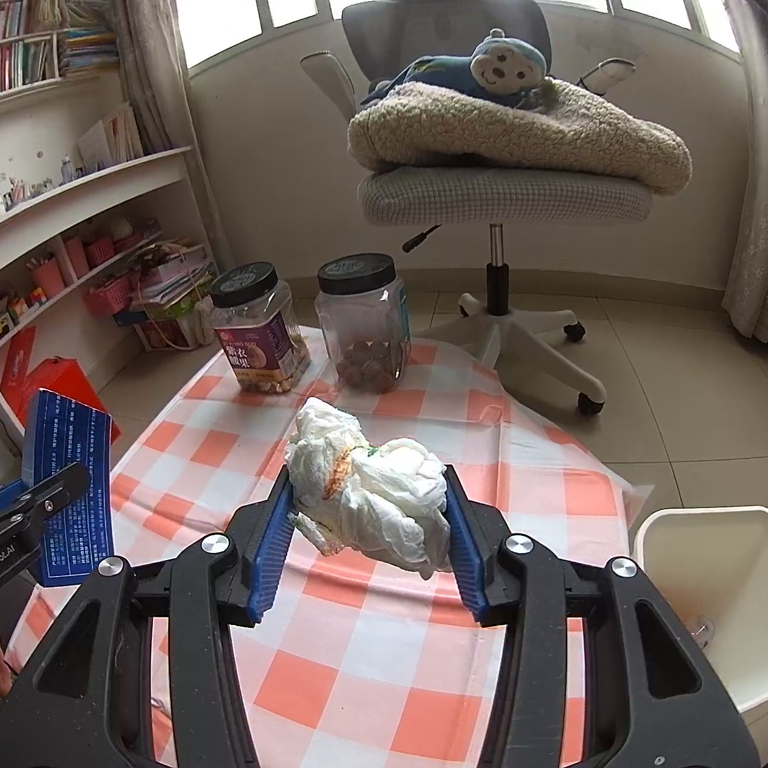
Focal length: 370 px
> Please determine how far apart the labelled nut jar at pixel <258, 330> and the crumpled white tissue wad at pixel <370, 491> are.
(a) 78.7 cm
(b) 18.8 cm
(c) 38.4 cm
(c)
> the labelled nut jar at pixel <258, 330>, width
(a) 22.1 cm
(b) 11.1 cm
(b)
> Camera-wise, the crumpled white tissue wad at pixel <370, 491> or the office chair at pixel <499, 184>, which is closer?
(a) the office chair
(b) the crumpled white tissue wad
(b)
